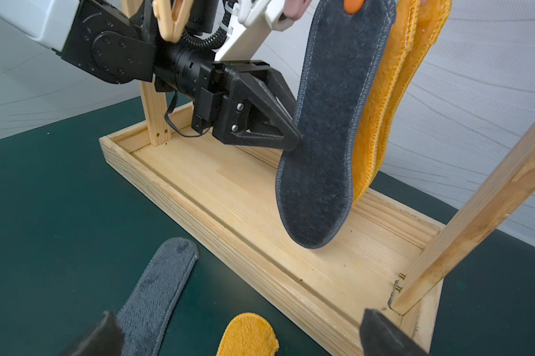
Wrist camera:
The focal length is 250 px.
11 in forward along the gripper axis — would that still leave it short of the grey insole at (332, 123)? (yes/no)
No

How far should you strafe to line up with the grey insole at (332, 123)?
About 3.0 in to the right.

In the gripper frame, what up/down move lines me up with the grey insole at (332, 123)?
Move the gripper 1.5 in up.

